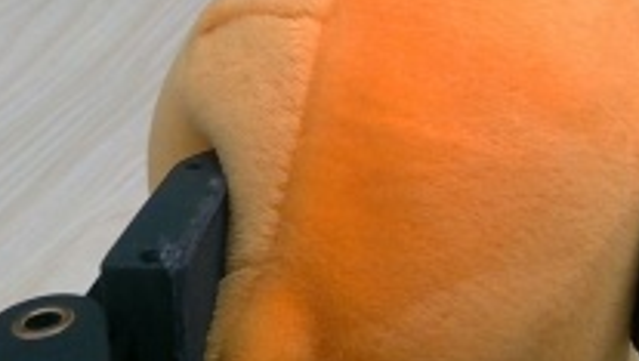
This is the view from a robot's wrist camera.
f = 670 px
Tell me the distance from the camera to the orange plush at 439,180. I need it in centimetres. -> 7.5
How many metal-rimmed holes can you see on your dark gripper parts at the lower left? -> Just one.
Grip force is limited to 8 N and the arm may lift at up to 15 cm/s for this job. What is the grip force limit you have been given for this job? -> The grip force limit is 8 N.
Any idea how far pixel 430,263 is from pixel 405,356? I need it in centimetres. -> 1.1
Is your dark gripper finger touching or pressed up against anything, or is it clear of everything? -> It is pressed up against the soft, fuzzy item.
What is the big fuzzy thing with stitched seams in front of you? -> It looks like a plush toy in orange and tan.
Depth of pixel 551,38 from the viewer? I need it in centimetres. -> 7.7
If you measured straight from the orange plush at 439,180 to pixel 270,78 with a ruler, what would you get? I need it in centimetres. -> 2.4
